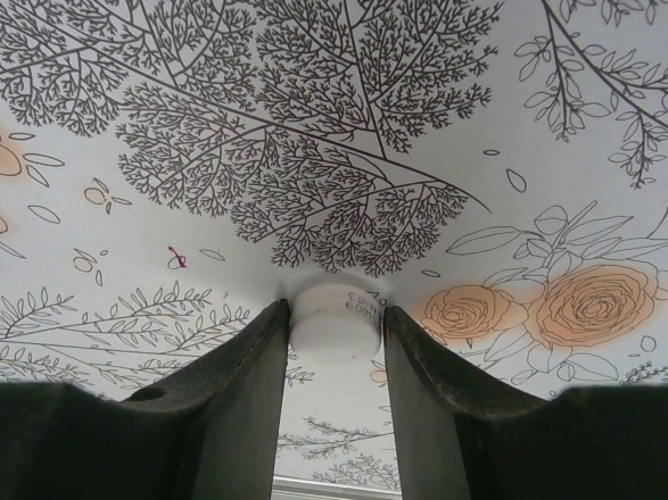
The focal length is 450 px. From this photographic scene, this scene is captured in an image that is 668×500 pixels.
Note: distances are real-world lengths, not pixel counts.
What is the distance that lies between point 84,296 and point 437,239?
0.382 feet

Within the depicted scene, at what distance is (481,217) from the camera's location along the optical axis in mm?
123

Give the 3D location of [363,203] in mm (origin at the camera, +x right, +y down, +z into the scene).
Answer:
(8, -13, 122)

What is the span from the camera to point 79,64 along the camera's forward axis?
101 mm

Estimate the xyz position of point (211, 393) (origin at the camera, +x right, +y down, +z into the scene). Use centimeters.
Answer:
(-2.0, 2.4, 7.3)

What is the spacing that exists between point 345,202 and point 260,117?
0.104ft

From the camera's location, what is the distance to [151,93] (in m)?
0.105

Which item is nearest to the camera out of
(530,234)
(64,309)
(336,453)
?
(530,234)

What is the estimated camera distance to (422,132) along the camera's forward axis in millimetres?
108

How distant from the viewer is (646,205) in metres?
0.118

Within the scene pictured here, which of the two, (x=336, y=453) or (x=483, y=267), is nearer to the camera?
(x=483, y=267)

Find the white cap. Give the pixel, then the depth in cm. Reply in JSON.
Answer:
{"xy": [335, 314], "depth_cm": 13.6}

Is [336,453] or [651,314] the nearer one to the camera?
[651,314]

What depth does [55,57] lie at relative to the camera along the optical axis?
0.330ft

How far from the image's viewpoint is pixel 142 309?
0.153m

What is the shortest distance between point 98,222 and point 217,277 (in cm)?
3.8

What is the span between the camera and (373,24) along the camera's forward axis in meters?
0.094

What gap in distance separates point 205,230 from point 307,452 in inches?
5.28
